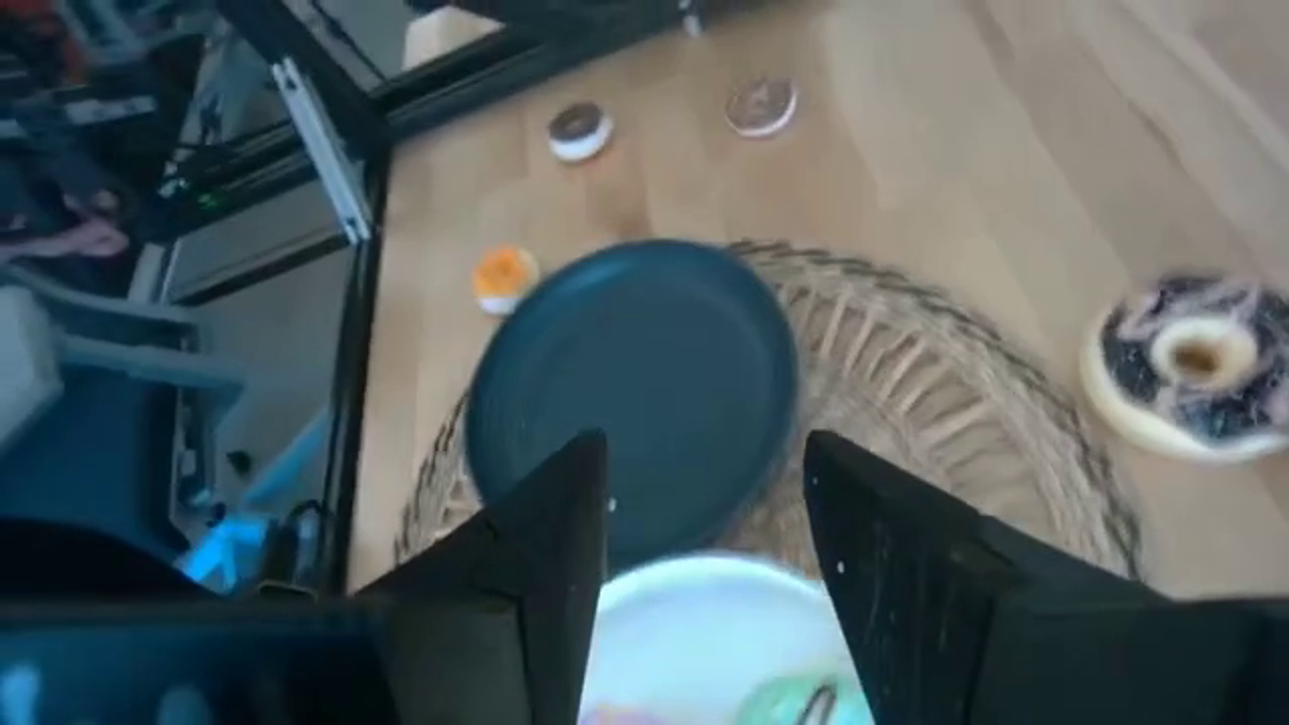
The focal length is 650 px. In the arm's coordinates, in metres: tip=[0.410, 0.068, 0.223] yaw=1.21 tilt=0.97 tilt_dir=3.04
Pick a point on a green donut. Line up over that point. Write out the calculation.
Green donut: pixel (808, 697)
Where the gripper would land: (849, 654)
Offset right in the image: about -0.015 m
Offset up in the image: about -0.020 m
Image right, in the arm's axes = (cos(yaw), sin(yaw)) = (cos(1.21), sin(1.21)) = (0.353, 0.936)
Image up, in the arm's axes = (-sin(yaw), cos(yaw)) = (-0.936, 0.353)
Move = offset right * image right + offset up * image up = -0.015 * (0.353, 0.936) + (-0.020) * (-0.936, 0.353) = (0.013, -0.021) m
Target = tip + move = (0.410, 0.068) + (0.013, -0.021) = (0.423, 0.047) m
Distance to move = sqrt(0.013^2 + (-0.021)^2) = 0.025 m
Lined up already (within 0.02 m)? 0.025 >= 0.02, so no
